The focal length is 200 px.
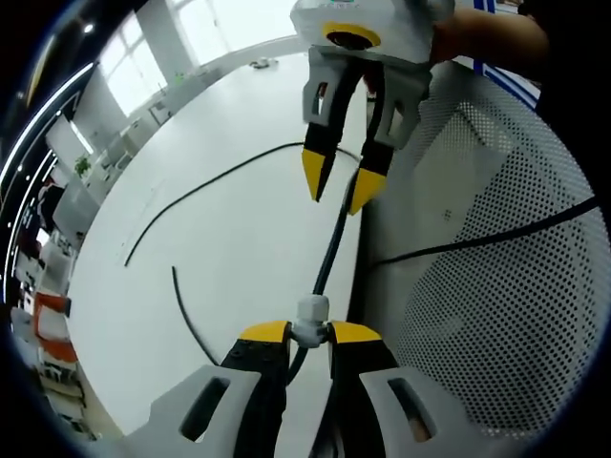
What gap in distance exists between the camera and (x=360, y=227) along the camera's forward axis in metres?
0.285

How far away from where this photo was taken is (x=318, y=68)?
0.358 ft

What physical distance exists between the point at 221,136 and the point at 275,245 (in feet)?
1.463

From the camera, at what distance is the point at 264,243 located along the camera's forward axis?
30.1cm

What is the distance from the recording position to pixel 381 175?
0.134 meters

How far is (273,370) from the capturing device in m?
0.063

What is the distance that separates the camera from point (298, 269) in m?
0.270

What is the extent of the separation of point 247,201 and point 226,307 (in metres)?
0.189

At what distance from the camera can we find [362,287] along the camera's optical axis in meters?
0.252

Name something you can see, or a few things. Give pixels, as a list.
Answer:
- white cable gland [311,318]

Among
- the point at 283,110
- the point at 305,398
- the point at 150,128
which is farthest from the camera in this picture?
the point at 150,128

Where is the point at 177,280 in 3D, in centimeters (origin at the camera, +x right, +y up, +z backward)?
(-23.3, -8.8, -29.8)

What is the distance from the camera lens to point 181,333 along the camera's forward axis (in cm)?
24.6

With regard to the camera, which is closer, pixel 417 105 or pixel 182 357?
pixel 417 105

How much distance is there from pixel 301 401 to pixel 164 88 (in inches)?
133.53

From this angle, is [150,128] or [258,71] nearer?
[258,71]

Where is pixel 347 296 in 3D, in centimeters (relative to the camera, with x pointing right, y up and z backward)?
(4.9, -8.1, -23.7)

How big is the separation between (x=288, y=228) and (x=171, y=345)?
284mm
